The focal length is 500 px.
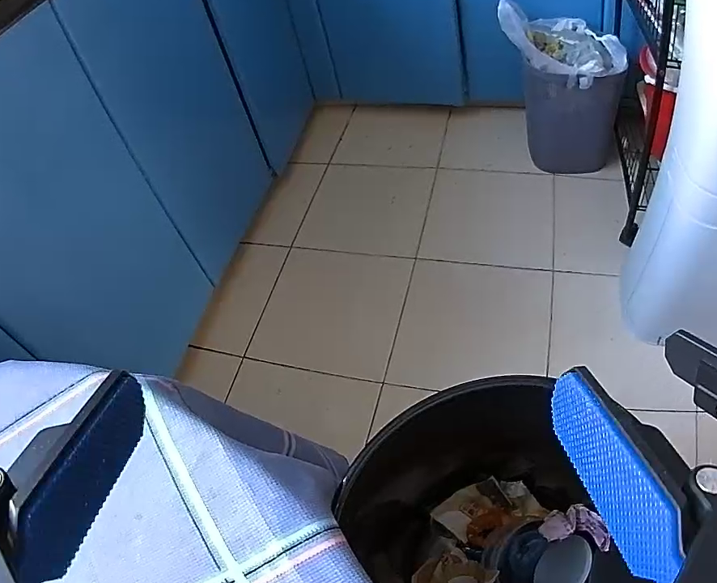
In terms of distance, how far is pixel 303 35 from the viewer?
1.254 meters

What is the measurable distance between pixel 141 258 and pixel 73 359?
22.5 centimetres

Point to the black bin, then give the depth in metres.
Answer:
(389,449), 0.324 metres

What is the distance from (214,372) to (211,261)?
0.785ft

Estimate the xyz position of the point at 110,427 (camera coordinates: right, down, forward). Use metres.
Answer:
(-0.048, 0.028, 0.087)

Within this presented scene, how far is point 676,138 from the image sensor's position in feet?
1.977

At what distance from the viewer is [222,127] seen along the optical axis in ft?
3.319

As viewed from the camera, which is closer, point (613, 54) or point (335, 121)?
point (613, 54)

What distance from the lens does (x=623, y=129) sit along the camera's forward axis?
0.990m

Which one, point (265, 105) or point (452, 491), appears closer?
point (452, 491)

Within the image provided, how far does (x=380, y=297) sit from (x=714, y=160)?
0.687m

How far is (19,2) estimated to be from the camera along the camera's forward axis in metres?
0.478

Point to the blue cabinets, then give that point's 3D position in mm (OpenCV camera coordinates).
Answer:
[113, 103], at (-398, -298, 699)

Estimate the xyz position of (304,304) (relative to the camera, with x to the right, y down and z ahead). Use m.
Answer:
(-0.113, 0.027, 1.056)

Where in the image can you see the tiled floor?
(413,223)

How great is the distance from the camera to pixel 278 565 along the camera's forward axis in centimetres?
20.7

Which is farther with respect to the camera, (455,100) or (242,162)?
(455,100)

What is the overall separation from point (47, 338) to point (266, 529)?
59.7cm

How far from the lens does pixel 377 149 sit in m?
1.315

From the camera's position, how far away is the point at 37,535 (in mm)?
58

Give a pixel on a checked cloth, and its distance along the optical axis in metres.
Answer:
[219,530], 0.221 metres
